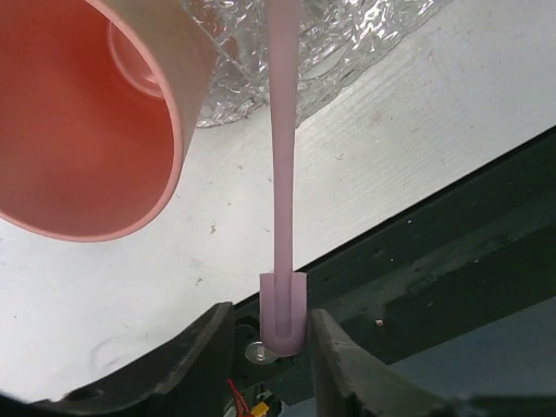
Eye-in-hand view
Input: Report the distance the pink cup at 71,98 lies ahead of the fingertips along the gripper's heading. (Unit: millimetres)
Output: Around 107 millimetres to go.
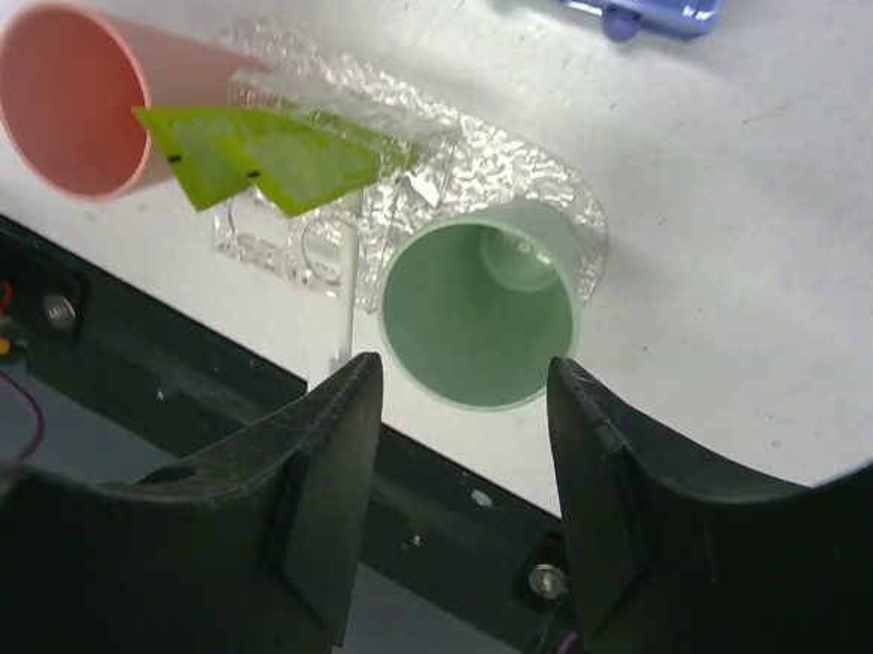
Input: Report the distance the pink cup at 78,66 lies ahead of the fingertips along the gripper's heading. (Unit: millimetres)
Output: Around 199 millimetres to go.
